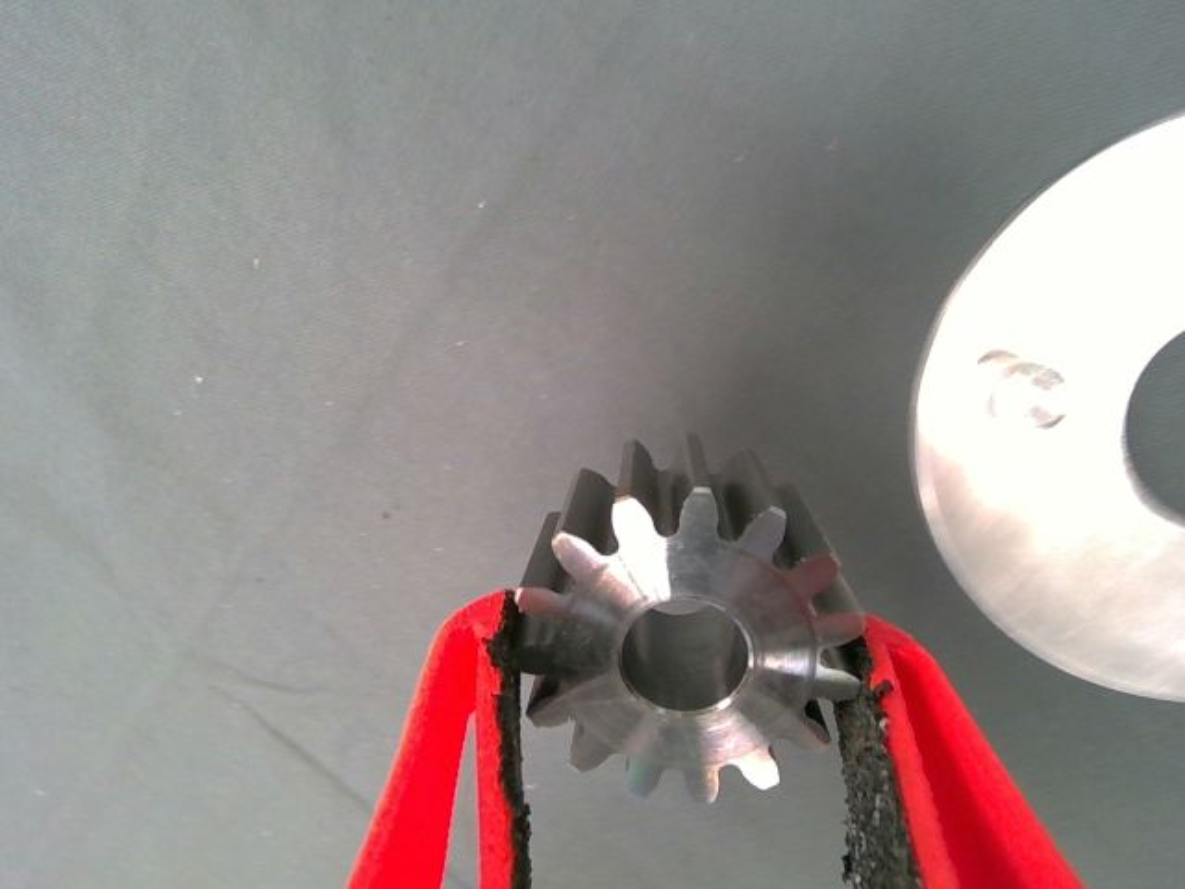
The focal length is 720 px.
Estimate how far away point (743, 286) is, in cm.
17.3
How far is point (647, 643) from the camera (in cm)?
9.2
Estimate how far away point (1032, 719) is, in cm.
18.4
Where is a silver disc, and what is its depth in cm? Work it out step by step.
Location: (1047, 526)
Endpoints: (1049, 189), (1049, 660)
Size in pixels = 660 - 189 = 471 px
True size: about 11.1 cm
Depth = focal length * true size / size in pixels = 720 * 11.1 / 471 = 17.0 cm
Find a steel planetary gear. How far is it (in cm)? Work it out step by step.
Location: (689, 606)
Endpoints: (523, 626), (860, 613)
Size in pixels = sqrt((860 - 523)^2 + (626 - 613)^2) = 337 px
True size: about 4.0 cm
Depth = focal length * true size / size in pixels = 720 * 4.0 / 337 = 8.5 cm
